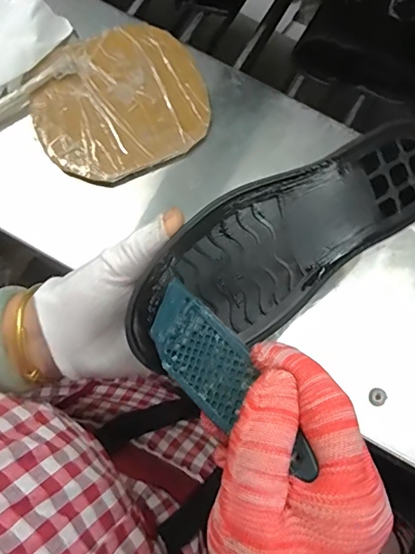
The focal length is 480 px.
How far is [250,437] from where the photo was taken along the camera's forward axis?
0.179m

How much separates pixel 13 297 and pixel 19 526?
0.142 metres

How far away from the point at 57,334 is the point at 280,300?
133 millimetres

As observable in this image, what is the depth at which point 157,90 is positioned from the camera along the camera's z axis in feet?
1.457

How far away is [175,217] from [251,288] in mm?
58

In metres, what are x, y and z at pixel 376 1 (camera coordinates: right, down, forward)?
(0.161, -0.262, 0.449)

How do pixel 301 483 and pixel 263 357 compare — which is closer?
pixel 301 483

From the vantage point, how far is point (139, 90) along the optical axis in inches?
17.48

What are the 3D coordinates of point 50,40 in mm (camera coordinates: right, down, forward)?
(-142, -215, 450)

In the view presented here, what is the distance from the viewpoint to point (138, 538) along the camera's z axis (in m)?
0.265

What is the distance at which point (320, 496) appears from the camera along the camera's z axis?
0.553 feet

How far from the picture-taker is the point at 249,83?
45.6cm

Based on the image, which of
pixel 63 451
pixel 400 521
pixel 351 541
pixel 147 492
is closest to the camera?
pixel 351 541

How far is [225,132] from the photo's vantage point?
447 millimetres

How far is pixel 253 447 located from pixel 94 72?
391 mm

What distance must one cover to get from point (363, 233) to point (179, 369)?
13.5 centimetres

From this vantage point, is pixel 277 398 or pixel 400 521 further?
pixel 400 521

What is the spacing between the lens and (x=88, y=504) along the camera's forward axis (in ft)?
0.828

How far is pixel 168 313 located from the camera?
0.816 ft

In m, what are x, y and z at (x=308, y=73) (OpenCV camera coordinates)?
(0.104, -0.207, 0.485)

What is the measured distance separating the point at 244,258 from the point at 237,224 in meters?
0.020

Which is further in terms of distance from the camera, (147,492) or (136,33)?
(136,33)

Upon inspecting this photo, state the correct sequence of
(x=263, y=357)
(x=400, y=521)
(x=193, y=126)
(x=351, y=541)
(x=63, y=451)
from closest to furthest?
1. (x=351, y=541)
2. (x=263, y=357)
3. (x=63, y=451)
4. (x=193, y=126)
5. (x=400, y=521)
